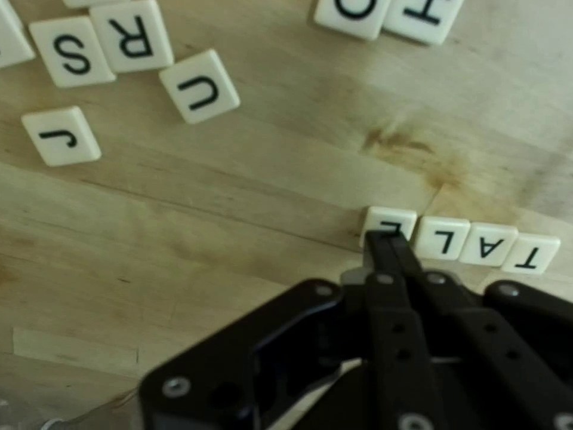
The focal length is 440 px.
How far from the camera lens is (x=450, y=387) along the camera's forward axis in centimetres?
8.6

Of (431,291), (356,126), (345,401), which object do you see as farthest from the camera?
(356,126)

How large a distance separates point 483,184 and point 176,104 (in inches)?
4.34

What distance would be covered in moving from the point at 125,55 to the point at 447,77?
0.318 ft

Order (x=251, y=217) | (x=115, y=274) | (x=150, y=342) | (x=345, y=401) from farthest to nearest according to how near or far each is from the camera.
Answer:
(x=150, y=342) → (x=115, y=274) → (x=251, y=217) → (x=345, y=401)

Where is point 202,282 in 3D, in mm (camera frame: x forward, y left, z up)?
(191, 36, -29)

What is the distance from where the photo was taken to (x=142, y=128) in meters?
0.148

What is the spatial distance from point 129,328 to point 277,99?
5.33 inches

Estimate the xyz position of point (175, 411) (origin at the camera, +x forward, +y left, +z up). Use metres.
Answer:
(0.081, 0.020, -0.036)

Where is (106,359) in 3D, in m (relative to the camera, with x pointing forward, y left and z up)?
(0.226, 0.091, -0.074)

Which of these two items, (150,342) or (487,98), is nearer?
(487,98)

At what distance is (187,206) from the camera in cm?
16.7

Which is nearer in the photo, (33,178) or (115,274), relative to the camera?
(33,178)

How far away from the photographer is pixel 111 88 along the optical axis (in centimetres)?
14.1

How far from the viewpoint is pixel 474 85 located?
135mm

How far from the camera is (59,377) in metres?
0.237

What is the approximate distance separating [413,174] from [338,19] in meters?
0.061

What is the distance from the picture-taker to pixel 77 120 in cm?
14.3

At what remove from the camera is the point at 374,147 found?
149mm

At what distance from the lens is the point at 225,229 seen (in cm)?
17.3

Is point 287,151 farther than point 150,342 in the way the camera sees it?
No

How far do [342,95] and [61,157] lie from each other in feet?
0.315

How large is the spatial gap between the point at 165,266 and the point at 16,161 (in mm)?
66
